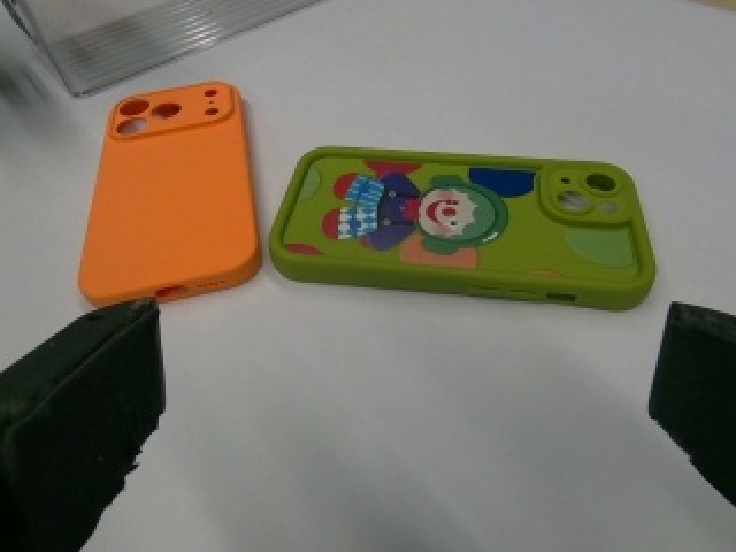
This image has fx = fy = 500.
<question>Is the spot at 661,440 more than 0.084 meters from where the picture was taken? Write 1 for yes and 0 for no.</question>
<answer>1</answer>
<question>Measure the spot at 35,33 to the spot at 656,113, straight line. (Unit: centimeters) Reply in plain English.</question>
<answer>The spot at 656,113 lies at a distance from the spot at 35,33 of about 37.9 centimeters.</answer>
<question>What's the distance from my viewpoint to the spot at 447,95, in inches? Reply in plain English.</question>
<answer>The distance between the lens and the spot at 447,95 is 11.5 inches.</answer>
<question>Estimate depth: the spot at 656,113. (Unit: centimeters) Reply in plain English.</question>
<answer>The distance between the lens and the spot at 656,113 is 26.8 centimeters.</answer>
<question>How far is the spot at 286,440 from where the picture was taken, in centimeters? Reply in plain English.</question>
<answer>The depth of the spot at 286,440 is 16.5 centimeters.</answer>
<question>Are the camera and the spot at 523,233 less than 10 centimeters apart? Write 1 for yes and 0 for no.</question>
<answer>0</answer>
